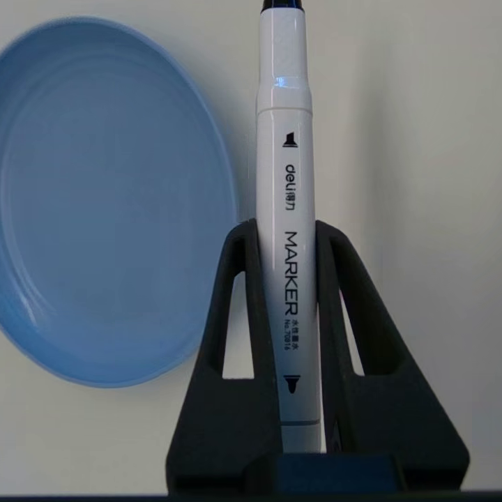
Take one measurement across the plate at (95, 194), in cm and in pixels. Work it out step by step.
True size ~ 20.0 cm
Edges: (39, 363), (142, 35)
Size in the image = sqrt((142 - 39)**2 + (363 - 35)**2) = 344 px
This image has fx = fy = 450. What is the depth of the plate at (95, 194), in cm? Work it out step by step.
Distance from the camera = focal length * true size / size in the image = 450 * 20.0 / 344 = 26.2 cm
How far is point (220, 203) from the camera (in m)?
0.238
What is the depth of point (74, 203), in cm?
28.2
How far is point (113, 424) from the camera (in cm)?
31.1
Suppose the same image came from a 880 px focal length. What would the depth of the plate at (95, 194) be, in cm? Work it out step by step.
Distance from the camera = focal length * true size / size in the image = 880 * 20.0 / 344 = 51.2 cm
